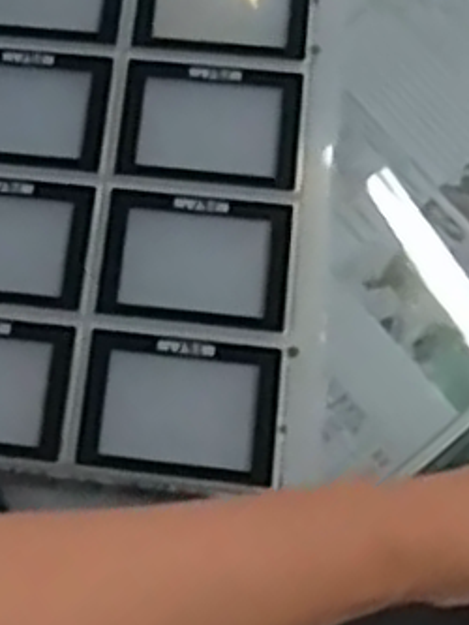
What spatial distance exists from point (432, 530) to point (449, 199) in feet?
0.71

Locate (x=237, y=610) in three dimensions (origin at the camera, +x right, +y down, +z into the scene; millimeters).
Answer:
(0, 101, 406)

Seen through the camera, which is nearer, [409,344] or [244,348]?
[244,348]

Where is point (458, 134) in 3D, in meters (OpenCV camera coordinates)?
(0.115, -0.092, 0.598)

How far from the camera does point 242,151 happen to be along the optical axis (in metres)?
0.54

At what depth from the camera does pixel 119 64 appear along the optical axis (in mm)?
552

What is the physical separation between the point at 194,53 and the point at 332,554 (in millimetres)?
259

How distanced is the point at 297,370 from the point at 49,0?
22.1cm

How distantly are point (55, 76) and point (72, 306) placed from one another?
11.8 cm

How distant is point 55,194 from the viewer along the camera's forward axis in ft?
1.77

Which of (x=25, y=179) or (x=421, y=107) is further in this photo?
(x=421, y=107)

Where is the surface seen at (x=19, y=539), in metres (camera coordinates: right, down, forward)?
(-0.071, 0.075, 0.386)

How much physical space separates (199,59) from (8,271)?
0.458ft

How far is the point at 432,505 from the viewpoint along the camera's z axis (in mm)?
428

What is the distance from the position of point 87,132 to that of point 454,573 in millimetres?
257

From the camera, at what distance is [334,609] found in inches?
16.88

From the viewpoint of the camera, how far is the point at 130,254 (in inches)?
21.13

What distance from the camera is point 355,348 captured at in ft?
1.82

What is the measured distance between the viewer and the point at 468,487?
440mm

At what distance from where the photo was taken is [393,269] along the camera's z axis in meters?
0.58

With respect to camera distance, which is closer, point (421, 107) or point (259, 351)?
point (259, 351)
